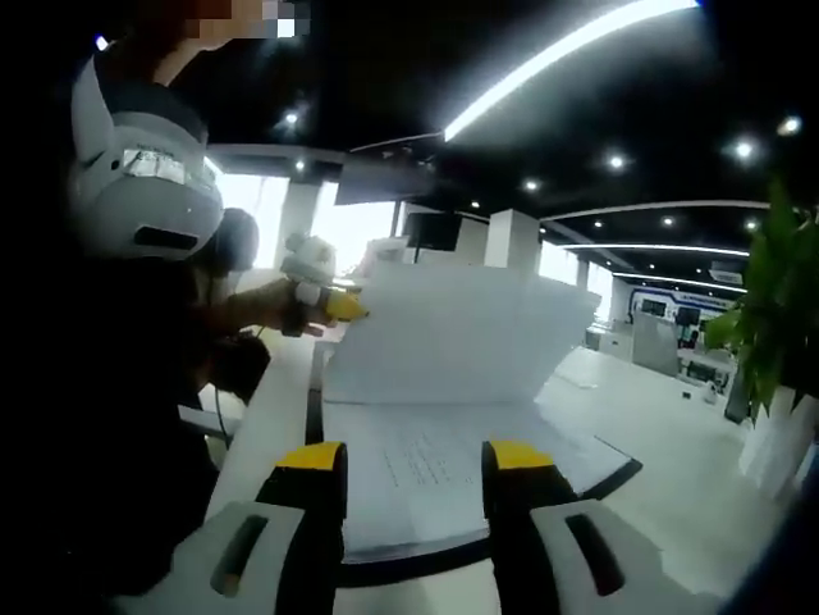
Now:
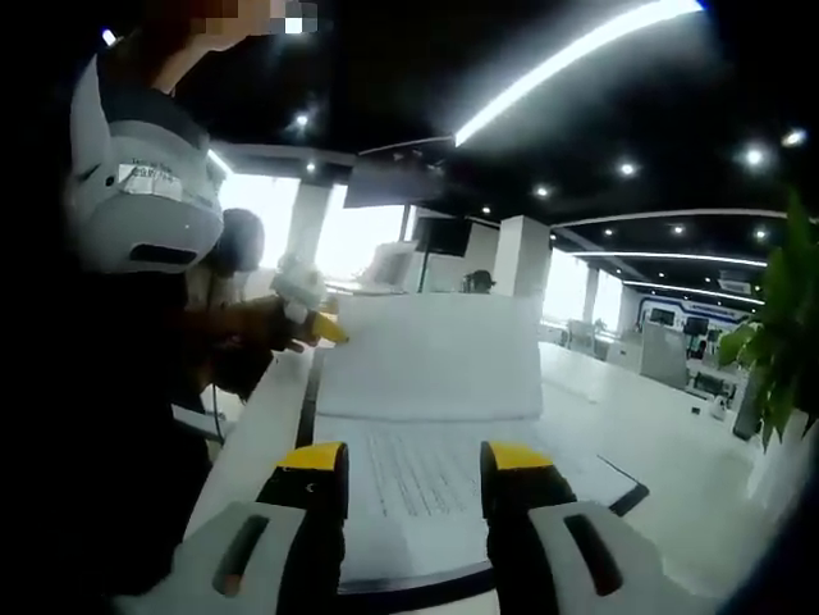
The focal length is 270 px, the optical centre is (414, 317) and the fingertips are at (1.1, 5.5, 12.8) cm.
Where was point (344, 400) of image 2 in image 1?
[351, 387]
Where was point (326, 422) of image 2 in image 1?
[334, 409]
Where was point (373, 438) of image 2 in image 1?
[380, 422]
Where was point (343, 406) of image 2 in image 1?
[350, 394]
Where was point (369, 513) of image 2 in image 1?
[378, 485]
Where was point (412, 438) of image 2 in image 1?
[420, 420]
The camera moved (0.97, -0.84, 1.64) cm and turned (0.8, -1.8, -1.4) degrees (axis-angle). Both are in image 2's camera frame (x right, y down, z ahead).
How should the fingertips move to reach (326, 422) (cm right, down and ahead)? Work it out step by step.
In image 1: (334, 409)
Lens distortion: too large to triangulate
Depth ≈ 24.8 cm
Right of the camera ≈ -8.8 cm
Down from the camera ≈ 10.6 cm
Offset = (right, down, depth) − fingertips = (-8.8, 10.6, 24.8) − (1.1, 5.5, 12.8) = (-9.9, 5.1, 12.0) cm
Is that point where the fingertips would close? no
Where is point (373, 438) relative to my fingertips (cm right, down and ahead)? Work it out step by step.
In image 1: (380, 422)
Lens distortion: too large to triangulate
Depth ≈ 23.7 cm
Right of the camera ≈ -3.9 cm
Down from the camera ≈ 11.6 cm
Offset = (right, down, depth) − fingertips = (-3.9, 11.6, 23.7) − (1.1, 5.5, 12.8) = (-5.0, 6.1, 10.9) cm
Is that point where the fingertips would close? no
